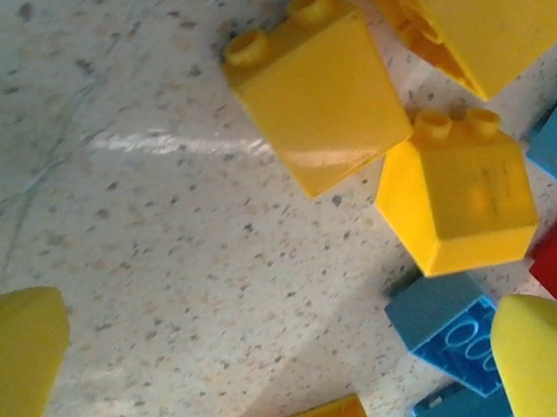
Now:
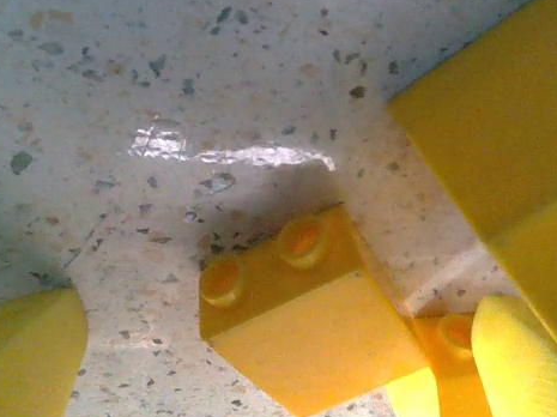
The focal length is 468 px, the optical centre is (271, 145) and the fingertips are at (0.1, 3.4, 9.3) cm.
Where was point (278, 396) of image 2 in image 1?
[292, 166]
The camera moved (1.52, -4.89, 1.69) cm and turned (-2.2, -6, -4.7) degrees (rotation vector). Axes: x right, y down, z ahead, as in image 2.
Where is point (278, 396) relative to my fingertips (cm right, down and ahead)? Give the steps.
Match in image 1: (292, 166)
Lens distortion: small
Without the rotation = (292, 166) rotated by (2.2, 6, 4.7) degrees = (340, 152)
Shift in y = 152 - 396 = -244 px
Pixels from centre = 152 - 145 = 7 px
Depth = (focal length × move down - pixels from centre × move ahead) / shift = (468 × (-4.89) - 7 × 1.69) / (-244) = (-2288.52 - 11.83) / (-244) = -2300.35 / (-244) = 9.4 cm
Right of the camera = (x - centre x) × depth / focal length = (278 - 271) × 9.4 / 468 = 0.1 cm
Down from the camera = (y - centre y) × depth / focal length = (396 - 145) × 9.4 / 468 = 5.0 cm
From the fingertips = (right, down, depth) - fingertips = (0.1, 5.0, 9.4) - (0.1, 3.4, 9.3) = (0.0, 1.6, 0.1) cm
Between the fingers? maybe
